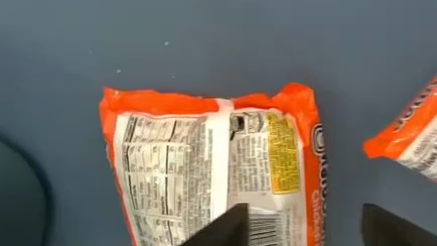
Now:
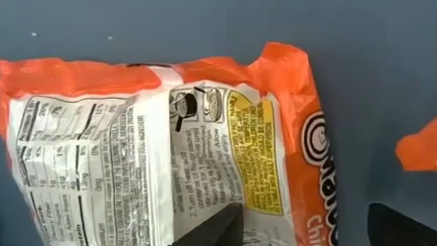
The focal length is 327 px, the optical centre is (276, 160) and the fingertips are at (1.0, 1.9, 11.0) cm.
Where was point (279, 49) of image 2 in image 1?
[295, 88]
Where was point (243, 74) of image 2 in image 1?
[272, 102]
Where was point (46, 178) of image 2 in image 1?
[143, 166]
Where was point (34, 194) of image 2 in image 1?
[132, 176]
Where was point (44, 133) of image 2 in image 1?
[142, 137]
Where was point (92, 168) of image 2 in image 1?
[177, 160]
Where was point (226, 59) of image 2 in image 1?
[261, 95]
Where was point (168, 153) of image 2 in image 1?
[227, 152]
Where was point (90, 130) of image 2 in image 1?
[175, 136]
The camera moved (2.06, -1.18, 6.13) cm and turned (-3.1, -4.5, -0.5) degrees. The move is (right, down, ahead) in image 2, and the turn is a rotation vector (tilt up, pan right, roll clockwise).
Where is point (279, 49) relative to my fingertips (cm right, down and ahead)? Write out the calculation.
Same point in image 1: (295, 88)
Lens distortion: small
Corrected for the turn = (295, 88) rotated by (3.1, 4.5, 0.5) degrees = (322, 69)
Disparity in x = 322 − 279 = 43 px
Pixels from centre = 322 − 276 = 46 px
Depth = (focal length × move right − pixels from centre × move ahead) / disparity = (327 × 2.06 − 46 × 6.13) / 43 = (673.62 − 281.98) / 43 = 391.64 / 43 = 9.1 cm
Right of the camera = (x − centre x) × depth / focal length = (279 − 276) × 9.1 / 327 = 0.1 cm
Down from the camera = (y − centre y) × depth / focal length = (49 − 160) × 9.1 / 327 = -3.1 cm
Offset = (right, down, depth) − fingertips = (0.1, -3.1, 9.1) − (1.0, 1.9, 11.0) = (-0.9, -5.0, -1.9) cm
Is that point where the fingertips would close? no
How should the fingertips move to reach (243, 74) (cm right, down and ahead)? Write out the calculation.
Same point in image 1: (272, 102)
Lens distortion: small
Corrected for the turn = (272, 102) rotated by (3.1, 4.5, 0.5) degrees = (298, 83)
Disparity in x = 298 − 243 = 55 px
Pixels from centre = 298 − 276 = 22 px
Depth = (focal length × move right − pixels from centre × move ahead) / disparity = (327 × 2.06 − 22 × 6.13) / 55 = (673.62 − 134.86) / 55 = 538.76 / 55 = 9.8 cm
Right of the camera = (x − centre x) × depth / focal length = (243 − 276) × 9.8 / 327 = -1.0 cm
Down from the camera = (y − centre y) × depth / focal length = (74 − 160) × 9.8 / 327 = -2.6 cm
Offset = (right, down, depth) − fingertips = (-1.0, -2.6, 9.8) − (1.0, 1.9, 11.0) = (-2.0, -4.5, -1.2) cm
Is that point where the fingertips would close? no
